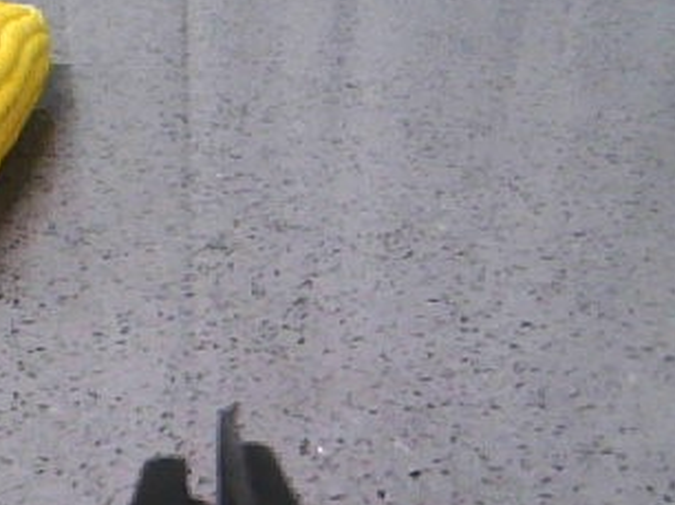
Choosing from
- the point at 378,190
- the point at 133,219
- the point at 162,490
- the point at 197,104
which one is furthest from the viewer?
the point at 197,104

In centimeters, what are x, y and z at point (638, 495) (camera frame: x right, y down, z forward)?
(6.0, 4.9, 23.4)

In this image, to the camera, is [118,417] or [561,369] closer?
[118,417]

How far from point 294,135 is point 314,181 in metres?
0.037

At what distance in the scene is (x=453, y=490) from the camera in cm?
22.9

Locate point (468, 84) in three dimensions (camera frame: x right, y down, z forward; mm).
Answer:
(49, -64, 425)

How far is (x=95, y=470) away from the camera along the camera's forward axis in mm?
225

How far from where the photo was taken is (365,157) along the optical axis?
1.192 feet

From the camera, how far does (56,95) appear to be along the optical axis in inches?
15.56

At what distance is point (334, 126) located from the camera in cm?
38.3

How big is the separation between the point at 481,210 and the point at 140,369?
0.127 m

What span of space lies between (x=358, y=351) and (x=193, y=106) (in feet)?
0.515

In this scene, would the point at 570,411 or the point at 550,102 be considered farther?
the point at 550,102

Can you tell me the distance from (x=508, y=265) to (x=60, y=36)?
0.238 m

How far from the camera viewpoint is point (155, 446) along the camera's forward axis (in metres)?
0.232

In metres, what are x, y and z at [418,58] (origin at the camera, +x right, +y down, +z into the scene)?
(0.032, -0.078, 0.447)

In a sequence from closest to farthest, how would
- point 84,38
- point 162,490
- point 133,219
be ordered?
1. point 162,490
2. point 133,219
3. point 84,38

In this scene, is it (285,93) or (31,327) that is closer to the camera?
(31,327)

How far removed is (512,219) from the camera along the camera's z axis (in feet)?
1.087

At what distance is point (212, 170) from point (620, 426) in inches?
6.08

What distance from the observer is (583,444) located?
24.6 cm

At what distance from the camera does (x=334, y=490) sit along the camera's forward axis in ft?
0.741

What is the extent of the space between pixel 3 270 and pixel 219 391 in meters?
0.079
